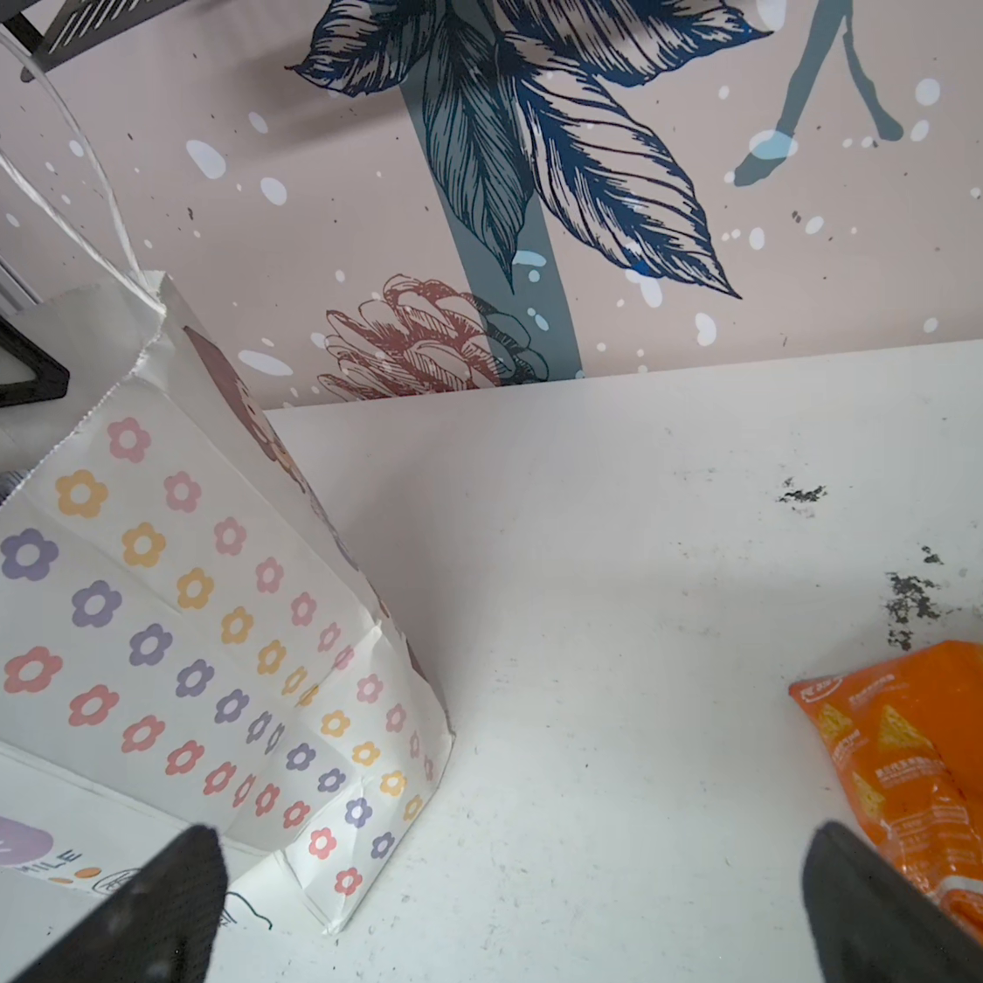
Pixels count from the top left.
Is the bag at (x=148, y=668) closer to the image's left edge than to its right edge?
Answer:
yes
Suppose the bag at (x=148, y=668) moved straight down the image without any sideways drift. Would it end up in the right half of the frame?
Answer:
no
